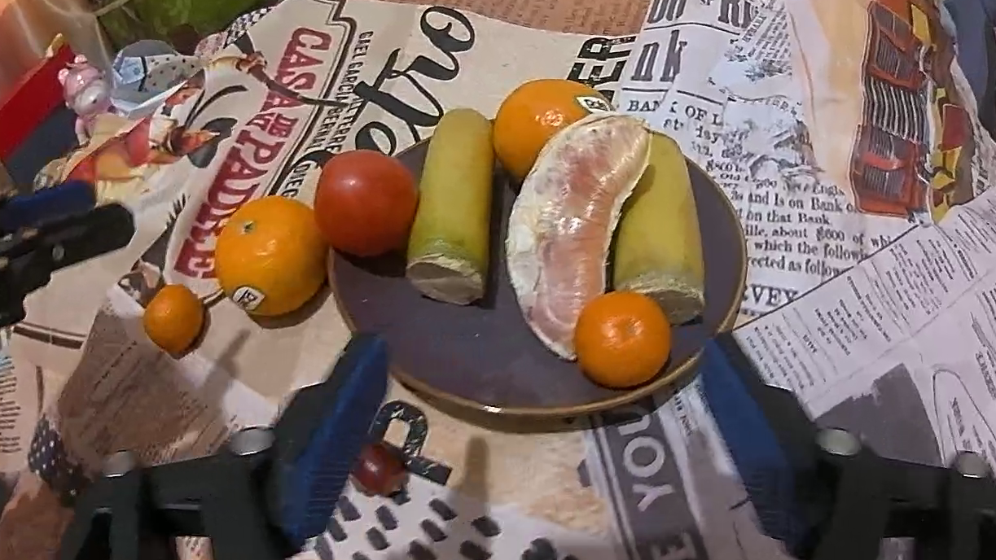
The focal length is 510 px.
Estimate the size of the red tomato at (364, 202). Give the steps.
Real size ≈ 4.8 cm
Edges: (351, 257), (378, 152)
Apparent size = sqrt((378 - 351)^2 + (257 - 152)^2) = 108 px
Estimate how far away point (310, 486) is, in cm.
6.6
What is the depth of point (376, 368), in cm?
9.9
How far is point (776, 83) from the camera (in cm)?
30.4
